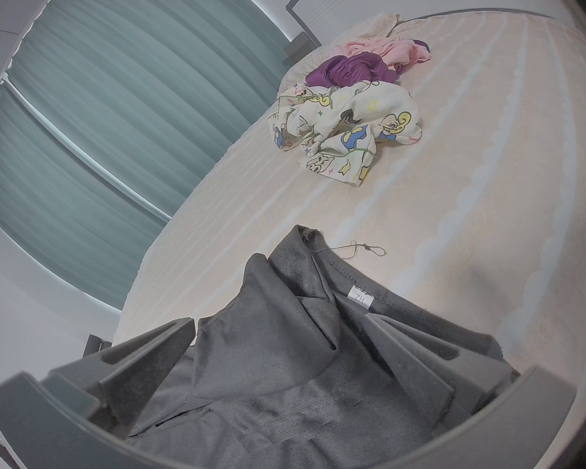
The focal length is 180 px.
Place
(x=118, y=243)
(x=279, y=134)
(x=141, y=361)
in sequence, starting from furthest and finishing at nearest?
(x=118, y=243) → (x=279, y=134) → (x=141, y=361)

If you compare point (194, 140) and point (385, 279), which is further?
point (194, 140)

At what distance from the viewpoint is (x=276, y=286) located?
0.16m

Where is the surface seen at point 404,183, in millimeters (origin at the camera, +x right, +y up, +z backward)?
(109, 48, -162)

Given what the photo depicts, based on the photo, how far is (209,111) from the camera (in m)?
1.13

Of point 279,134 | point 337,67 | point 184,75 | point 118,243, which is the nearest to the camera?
point 337,67

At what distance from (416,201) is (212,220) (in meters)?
0.46

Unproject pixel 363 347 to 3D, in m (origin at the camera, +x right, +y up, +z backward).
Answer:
(0.048, -0.075, -0.109)

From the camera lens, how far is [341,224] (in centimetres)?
18.7

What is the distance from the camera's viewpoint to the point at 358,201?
18.8cm

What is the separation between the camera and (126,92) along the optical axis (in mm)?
775

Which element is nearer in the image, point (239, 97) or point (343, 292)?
point (343, 292)

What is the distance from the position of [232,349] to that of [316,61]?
968 millimetres

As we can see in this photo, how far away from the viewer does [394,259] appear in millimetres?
134

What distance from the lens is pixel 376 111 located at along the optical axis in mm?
186

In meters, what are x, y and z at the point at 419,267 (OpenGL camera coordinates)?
(0.091, -0.024, -0.119)

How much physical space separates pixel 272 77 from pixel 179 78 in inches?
28.42

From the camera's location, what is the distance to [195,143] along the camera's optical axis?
1.20 meters

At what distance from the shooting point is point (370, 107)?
18.7cm

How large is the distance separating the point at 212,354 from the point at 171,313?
9.59 inches

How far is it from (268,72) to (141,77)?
38.48 inches

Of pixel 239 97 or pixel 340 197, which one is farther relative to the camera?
pixel 239 97

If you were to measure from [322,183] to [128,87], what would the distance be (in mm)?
1638
